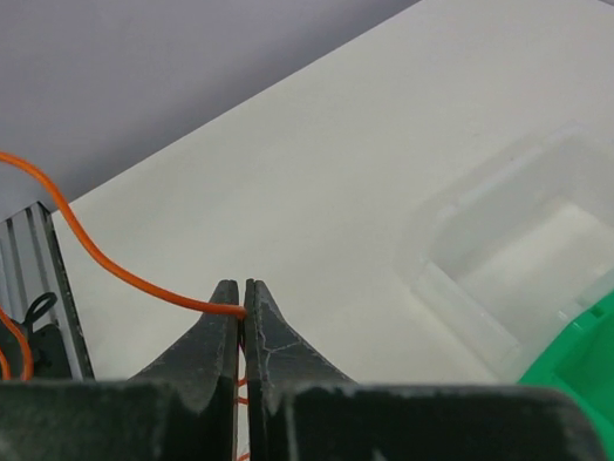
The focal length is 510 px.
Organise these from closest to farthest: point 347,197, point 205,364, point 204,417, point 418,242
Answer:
1. point 204,417
2. point 205,364
3. point 418,242
4. point 347,197

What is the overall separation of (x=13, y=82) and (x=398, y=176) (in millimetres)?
447

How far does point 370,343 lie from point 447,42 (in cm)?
40.9

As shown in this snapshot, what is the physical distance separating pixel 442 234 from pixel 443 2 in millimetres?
426

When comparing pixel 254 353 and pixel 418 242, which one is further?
pixel 418 242

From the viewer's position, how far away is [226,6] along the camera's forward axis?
62.6 centimetres

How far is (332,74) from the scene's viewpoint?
666 millimetres

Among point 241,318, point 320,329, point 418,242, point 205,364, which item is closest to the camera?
point 205,364

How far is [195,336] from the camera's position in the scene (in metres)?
0.10

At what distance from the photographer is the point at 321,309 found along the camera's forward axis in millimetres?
470

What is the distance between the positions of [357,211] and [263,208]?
105 millimetres

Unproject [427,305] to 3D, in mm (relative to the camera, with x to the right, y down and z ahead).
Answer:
(102, 65, 451)

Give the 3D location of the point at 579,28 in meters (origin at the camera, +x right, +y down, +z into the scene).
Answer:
(0.309, -0.231, 0.617)

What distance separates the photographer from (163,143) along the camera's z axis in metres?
0.70

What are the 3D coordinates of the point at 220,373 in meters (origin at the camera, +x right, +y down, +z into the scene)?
(-0.014, 0.023, 0.079)

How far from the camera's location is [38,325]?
20.36 inches

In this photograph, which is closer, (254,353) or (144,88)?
(254,353)

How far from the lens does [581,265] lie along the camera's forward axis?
1.451ft

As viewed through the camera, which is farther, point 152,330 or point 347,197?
point 347,197

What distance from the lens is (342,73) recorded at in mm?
664

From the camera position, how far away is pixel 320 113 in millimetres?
629

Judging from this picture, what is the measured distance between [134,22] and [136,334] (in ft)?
1.19

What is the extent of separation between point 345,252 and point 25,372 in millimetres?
301
